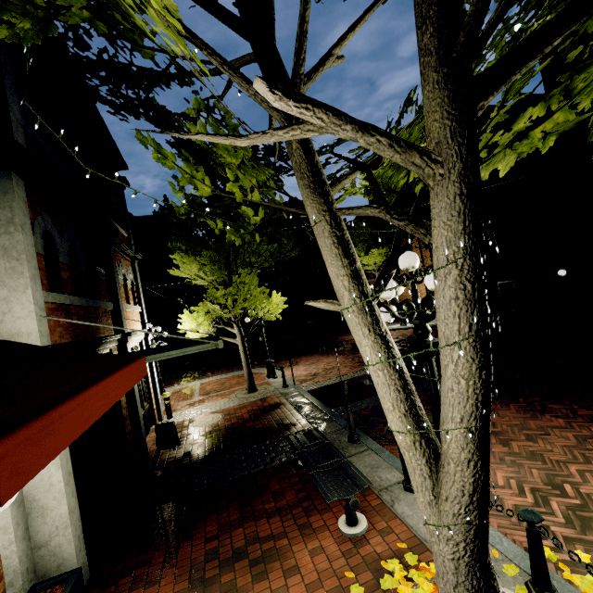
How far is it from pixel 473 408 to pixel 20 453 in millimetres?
2651

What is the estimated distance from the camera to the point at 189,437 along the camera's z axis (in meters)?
8.82

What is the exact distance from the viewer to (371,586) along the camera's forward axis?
135 inches

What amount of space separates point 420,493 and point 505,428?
17.5 feet

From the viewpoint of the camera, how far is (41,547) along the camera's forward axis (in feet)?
13.0

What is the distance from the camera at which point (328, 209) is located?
3.04m

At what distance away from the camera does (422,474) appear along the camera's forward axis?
8.15 ft

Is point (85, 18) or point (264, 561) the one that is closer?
point (85, 18)

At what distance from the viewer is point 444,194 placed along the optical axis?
2.03m

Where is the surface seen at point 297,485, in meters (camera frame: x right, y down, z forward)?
(0.03, 3.54, 5.57)

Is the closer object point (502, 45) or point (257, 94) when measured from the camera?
point (257, 94)

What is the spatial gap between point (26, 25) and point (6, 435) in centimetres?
267

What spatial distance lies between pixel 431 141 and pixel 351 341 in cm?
2019

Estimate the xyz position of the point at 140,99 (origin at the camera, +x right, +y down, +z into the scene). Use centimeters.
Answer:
(-261, -329, 496)

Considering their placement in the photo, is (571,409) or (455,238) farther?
(571,409)

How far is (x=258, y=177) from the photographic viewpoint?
3322 millimetres

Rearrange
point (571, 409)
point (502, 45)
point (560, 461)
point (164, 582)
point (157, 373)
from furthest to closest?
point (157, 373)
point (571, 409)
point (560, 461)
point (164, 582)
point (502, 45)

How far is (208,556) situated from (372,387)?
7.46m

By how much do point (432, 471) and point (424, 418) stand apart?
0.41 meters

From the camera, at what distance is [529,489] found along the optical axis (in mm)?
4574

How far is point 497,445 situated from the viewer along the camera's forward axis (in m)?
5.86

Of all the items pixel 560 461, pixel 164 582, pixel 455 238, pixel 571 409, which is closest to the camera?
pixel 455 238

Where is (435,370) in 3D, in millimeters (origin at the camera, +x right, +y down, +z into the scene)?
(1649, 877, 3529)
